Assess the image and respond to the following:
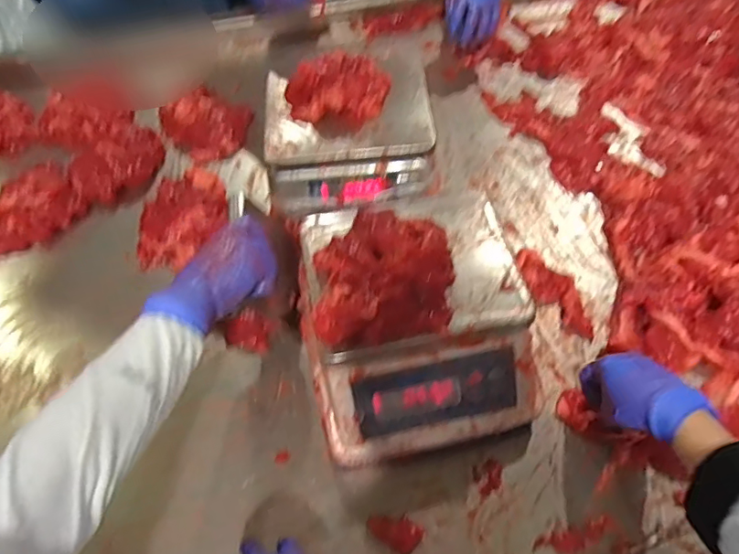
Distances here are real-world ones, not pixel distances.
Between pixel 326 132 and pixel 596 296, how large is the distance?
1.326 ft

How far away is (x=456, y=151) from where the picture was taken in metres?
0.836

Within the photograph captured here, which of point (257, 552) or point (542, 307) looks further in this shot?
point (542, 307)

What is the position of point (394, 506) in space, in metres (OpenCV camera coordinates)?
(0.026, 0.234, 0.558)

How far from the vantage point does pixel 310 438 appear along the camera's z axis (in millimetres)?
614

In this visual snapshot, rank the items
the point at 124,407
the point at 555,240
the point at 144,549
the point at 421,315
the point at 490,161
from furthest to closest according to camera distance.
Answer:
the point at 490,161 > the point at 555,240 > the point at 144,549 > the point at 421,315 > the point at 124,407

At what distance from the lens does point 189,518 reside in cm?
58.5

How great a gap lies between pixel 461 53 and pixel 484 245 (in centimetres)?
52.1

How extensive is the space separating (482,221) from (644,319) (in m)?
0.236

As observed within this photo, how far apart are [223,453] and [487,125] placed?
0.610 m

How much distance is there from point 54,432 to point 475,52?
2.683ft

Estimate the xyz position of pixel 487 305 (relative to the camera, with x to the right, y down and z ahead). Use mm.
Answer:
(113, 27, 520)

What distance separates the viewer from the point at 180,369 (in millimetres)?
479

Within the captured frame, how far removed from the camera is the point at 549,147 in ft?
2.630

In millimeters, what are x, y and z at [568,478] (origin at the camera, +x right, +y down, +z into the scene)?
(207, 209, 562)

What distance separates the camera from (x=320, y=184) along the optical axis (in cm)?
72.6

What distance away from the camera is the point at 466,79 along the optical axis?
923 mm

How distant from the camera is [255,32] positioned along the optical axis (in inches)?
38.16

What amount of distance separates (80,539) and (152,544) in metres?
0.225

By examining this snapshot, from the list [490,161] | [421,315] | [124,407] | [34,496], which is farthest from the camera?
[490,161]

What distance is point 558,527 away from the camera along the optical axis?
1.753 ft

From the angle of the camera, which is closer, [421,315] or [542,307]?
[421,315]

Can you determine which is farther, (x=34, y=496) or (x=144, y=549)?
(x=144, y=549)
